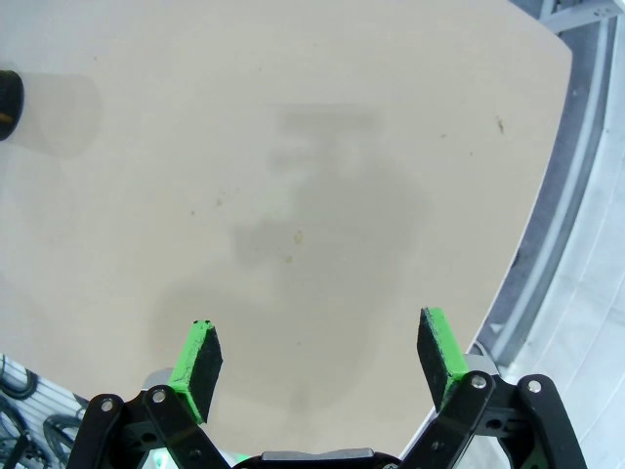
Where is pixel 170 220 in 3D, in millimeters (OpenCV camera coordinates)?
(-133, -19, 311)

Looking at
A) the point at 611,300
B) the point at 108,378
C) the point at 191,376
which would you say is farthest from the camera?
the point at 611,300

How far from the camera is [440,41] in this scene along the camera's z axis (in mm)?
290

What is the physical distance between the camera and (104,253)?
12.29 inches

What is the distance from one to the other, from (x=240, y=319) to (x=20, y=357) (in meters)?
0.319

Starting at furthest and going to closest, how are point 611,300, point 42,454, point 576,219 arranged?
point 576,219
point 611,300
point 42,454

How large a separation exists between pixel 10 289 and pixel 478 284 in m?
0.545

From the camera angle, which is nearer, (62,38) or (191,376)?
(191,376)

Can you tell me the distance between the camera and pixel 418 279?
0.348m

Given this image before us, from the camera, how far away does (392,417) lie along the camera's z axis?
39.3cm

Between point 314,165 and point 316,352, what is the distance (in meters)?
0.189

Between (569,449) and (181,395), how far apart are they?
11.2 centimetres

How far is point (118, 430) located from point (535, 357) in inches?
56.26

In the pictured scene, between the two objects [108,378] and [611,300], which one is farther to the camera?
[611,300]

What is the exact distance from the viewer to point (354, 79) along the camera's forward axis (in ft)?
0.966

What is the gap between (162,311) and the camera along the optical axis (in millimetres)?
332

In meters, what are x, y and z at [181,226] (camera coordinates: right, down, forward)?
(-0.122, -0.014, 0.313)

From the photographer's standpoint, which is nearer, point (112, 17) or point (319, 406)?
point (112, 17)

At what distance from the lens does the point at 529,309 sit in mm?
1257

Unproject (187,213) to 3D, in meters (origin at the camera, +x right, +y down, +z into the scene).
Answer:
(-0.115, -0.026, 0.311)

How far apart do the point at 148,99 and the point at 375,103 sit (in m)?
0.207

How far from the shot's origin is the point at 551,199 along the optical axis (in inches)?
46.04

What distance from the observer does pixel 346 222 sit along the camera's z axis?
32.6 centimetres
